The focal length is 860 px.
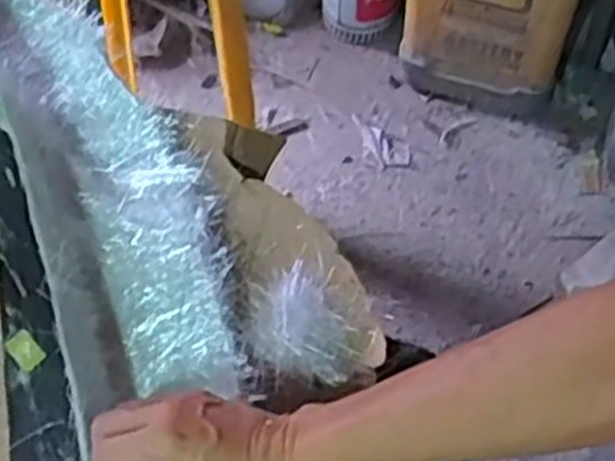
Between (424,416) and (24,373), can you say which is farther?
(24,373)

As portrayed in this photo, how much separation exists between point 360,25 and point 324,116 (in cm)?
21.0

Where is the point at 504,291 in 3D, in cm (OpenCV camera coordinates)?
(34.3, 10.4, 152.8)

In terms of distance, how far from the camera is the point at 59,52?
28.07 inches

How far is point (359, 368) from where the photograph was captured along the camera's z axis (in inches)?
25.04

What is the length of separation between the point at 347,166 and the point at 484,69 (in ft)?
1.02

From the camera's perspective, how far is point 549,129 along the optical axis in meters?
1.66

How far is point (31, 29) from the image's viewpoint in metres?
0.72

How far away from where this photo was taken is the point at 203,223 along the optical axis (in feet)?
2.17

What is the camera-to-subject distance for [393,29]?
1735 millimetres

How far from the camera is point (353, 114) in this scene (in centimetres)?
168.4

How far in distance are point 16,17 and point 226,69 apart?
677 millimetres

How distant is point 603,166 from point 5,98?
121.9 centimetres

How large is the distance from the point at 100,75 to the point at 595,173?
3.770 ft

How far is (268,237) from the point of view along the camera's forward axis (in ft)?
2.25

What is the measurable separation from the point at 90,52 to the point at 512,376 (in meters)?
0.44

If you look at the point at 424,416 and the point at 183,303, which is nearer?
the point at 424,416

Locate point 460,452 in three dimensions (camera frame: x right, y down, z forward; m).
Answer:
(0.084, 0.122, 0.490)

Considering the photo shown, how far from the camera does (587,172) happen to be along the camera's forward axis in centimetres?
162.1

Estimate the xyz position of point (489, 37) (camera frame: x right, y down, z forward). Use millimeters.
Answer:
(321, -345, 1517)
